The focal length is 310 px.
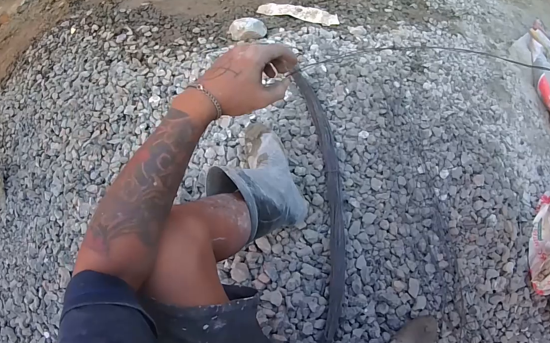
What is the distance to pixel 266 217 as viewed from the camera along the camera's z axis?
1.780ft

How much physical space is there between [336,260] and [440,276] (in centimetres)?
28.8

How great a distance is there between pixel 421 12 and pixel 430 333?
4.045 feet

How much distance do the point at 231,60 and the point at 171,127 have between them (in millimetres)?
100

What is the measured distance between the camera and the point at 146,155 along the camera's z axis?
0.283m

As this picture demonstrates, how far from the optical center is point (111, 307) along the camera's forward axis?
8.40 inches

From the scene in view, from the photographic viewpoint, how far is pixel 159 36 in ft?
3.582

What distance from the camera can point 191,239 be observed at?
1.077ft

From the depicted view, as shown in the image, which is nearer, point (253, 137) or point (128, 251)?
point (128, 251)

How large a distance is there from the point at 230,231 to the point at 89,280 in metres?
0.224

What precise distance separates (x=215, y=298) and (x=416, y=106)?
833mm

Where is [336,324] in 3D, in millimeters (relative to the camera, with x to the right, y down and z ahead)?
(136, 329, 594)

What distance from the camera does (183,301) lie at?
0.301m

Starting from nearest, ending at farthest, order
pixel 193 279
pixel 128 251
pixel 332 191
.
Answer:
pixel 128 251 < pixel 193 279 < pixel 332 191

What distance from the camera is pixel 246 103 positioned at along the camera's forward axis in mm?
324

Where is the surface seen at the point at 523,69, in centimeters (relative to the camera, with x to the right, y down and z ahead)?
(104.8, -40.9, 91.6)

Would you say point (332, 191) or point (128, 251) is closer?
point (128, 251)

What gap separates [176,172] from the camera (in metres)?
0.297

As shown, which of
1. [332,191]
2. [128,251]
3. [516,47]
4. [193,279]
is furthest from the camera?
[516,47]

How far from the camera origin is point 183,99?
303 mm

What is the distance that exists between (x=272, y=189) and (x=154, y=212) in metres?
0.341

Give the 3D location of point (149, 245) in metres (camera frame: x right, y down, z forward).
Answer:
(-0.119, 0.072, 0.272)
